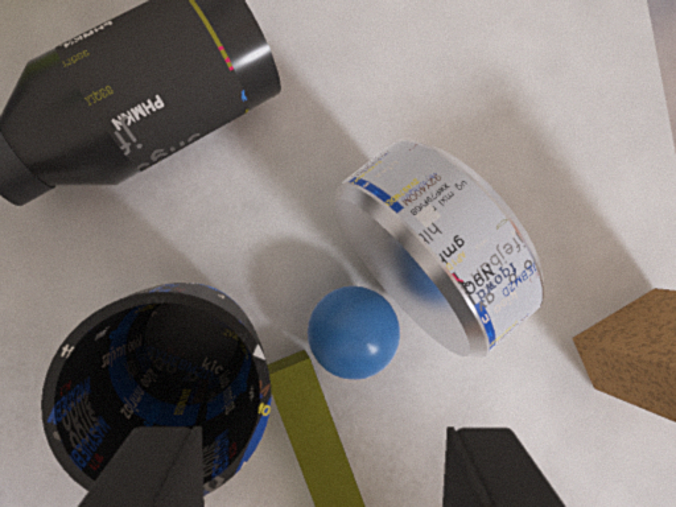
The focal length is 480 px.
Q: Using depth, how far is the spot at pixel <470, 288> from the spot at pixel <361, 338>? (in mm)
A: 56
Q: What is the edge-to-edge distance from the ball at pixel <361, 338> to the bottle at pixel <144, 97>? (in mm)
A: 81
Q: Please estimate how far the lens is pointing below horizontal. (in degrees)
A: 78
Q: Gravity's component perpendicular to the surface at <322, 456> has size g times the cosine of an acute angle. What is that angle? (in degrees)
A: 0
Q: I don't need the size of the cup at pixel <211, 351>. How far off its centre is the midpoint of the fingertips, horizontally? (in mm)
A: 35
